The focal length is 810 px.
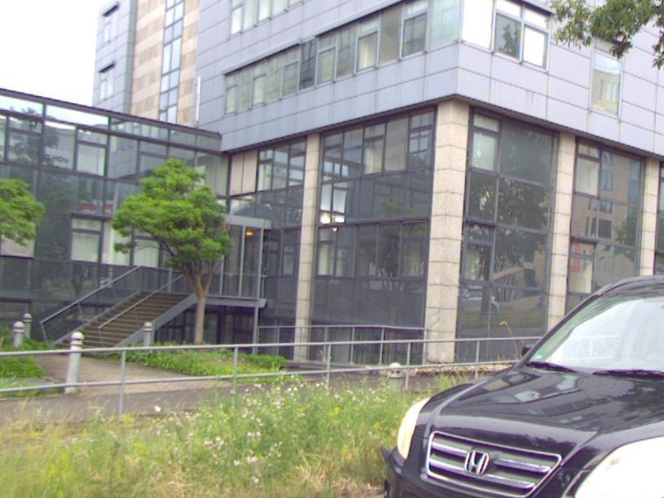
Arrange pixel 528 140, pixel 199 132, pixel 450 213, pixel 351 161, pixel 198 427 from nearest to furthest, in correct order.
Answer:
pixel 198 427 < pixel 450 213 < pixel 528 140 < pixel 351 161 < pixel 199 132

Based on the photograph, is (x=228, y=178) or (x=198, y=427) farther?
(x=228, y=178)

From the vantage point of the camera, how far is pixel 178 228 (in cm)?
2558

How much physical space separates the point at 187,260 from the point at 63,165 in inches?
339

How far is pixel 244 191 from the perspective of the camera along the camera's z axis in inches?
1377

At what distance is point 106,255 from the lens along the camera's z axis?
33664 millimetres

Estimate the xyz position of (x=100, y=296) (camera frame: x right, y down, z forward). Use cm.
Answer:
(-920, 184, 3315)

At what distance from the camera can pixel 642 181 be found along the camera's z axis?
29.4 metres

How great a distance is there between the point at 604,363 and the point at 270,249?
28830 mm

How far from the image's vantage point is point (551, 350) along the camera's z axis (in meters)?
4.80

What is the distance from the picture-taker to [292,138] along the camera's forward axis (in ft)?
105

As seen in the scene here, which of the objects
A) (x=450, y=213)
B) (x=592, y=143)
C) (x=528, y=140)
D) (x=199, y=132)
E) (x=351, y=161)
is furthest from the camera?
(x=199, y=132)

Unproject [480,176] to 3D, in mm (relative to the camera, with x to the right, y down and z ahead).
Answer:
(4578, -2138, 24807)

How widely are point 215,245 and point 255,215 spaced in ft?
27.0

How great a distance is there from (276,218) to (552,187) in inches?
445

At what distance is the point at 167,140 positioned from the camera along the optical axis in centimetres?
3476

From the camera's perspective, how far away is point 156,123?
34.6 metres

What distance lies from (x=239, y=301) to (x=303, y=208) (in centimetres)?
455

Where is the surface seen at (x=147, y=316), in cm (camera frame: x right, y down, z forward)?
(-649, 234, 2920)

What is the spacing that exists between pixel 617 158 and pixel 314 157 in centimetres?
1109

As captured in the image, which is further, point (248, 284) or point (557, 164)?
point (248, 284)

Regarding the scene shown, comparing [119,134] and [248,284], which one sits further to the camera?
[248,284]

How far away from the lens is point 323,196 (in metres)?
29.9
